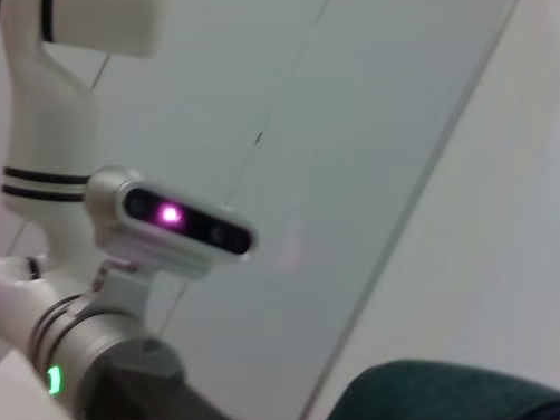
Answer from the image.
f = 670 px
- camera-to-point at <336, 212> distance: 1.4 m
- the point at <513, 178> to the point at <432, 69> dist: 0.4 m
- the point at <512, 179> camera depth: 1.1 m
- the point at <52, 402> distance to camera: 0.6 m
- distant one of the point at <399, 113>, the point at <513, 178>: the point at <399, 113>
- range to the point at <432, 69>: 1.4 m
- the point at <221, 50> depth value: 1.4 m
